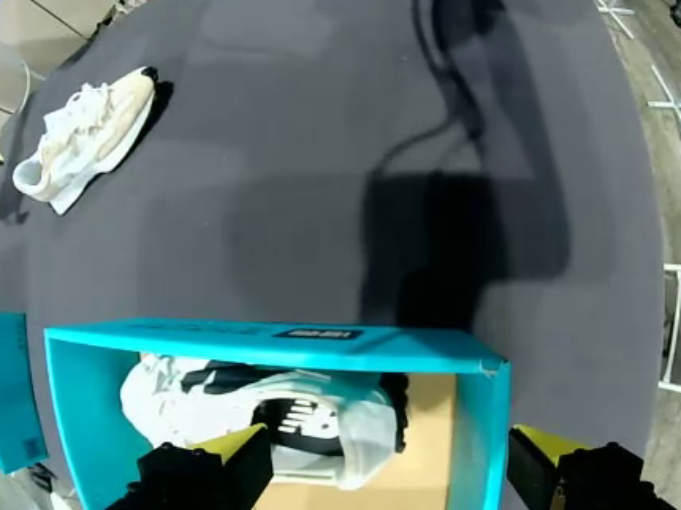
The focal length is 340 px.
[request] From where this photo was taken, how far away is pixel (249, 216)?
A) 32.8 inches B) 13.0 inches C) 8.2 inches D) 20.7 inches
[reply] B)
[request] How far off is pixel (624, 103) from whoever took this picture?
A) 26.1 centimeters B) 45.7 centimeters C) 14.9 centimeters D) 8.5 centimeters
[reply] A)
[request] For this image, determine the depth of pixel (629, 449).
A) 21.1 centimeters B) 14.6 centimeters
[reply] A)
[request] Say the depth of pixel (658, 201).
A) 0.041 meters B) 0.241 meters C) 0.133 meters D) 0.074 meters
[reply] B)
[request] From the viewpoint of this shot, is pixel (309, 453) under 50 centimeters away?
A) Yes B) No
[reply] A)
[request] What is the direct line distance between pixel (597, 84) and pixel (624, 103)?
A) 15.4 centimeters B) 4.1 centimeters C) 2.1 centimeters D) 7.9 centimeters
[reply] B)
